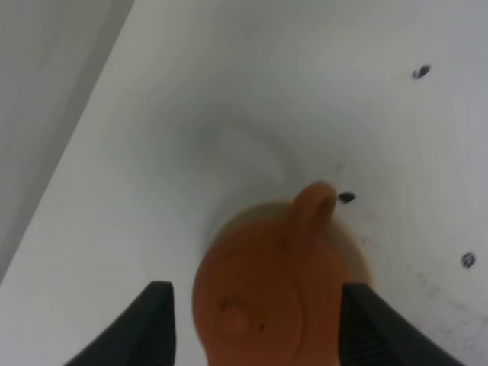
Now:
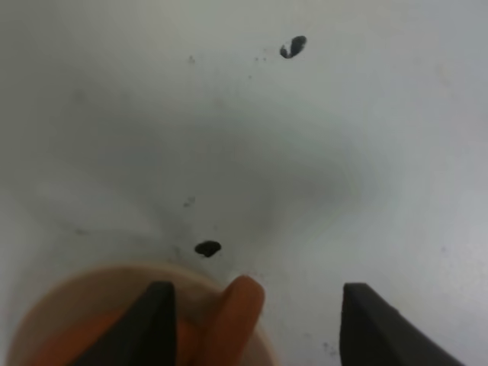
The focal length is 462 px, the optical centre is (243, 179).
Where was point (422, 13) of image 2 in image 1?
out of view
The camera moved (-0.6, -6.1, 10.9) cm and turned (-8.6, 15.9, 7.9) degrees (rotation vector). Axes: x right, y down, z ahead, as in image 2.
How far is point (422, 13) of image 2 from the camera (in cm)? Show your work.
Same point in image 1: out of view, so can't triangulate
Estimated depth ≈ 14.3 cm
